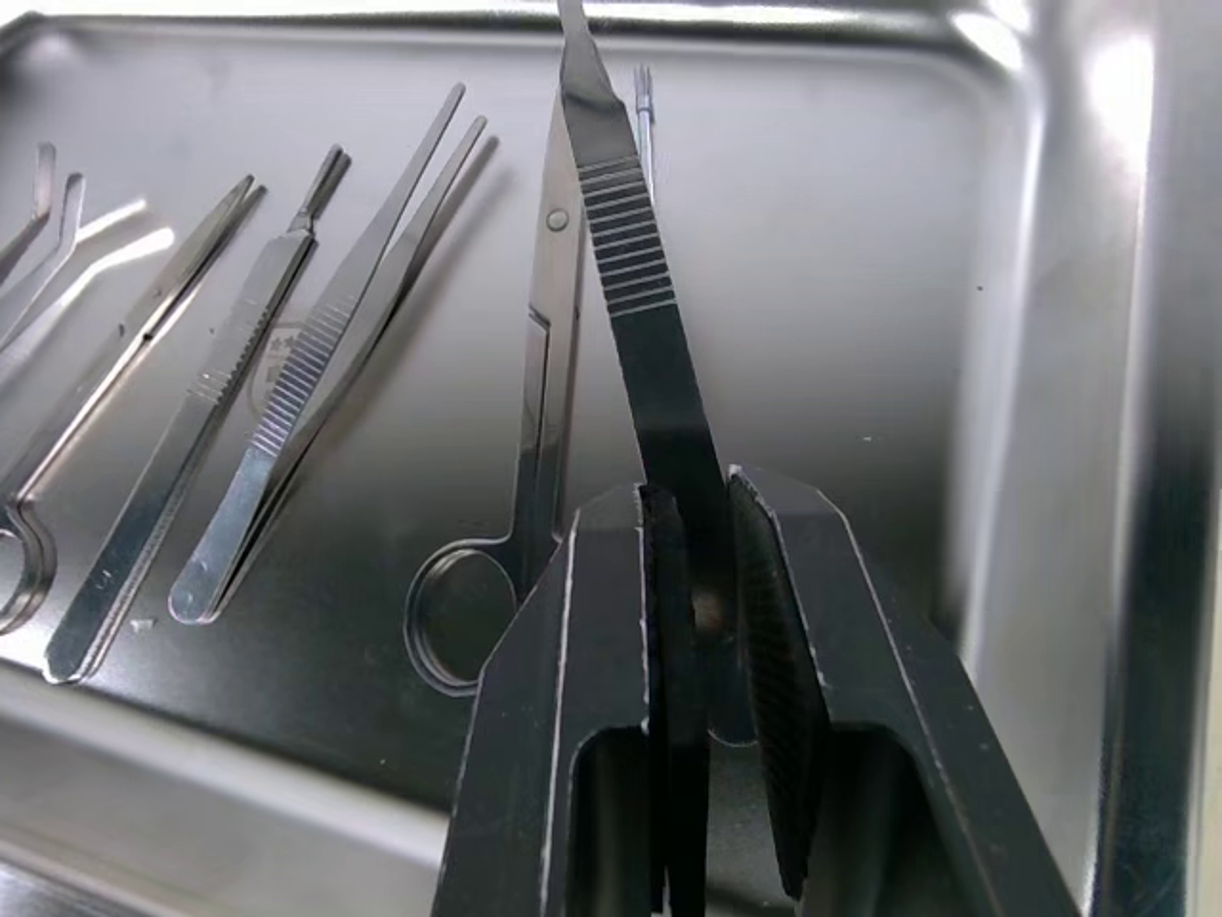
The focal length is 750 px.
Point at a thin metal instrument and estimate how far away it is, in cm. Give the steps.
Location: (86, 629)
Edge pixels: (58, 681), (345, 154)
Apparent size = √((345 - 58)² + (681 - 154)²) = 600 px
Real size ≈ 11.3 cm
Depth = focal length × real size / apparent size = 750 × 11.3 / 600 = 14.1 cm
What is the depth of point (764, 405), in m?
0.12
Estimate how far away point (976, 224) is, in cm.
12.2
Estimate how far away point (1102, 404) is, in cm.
10.1
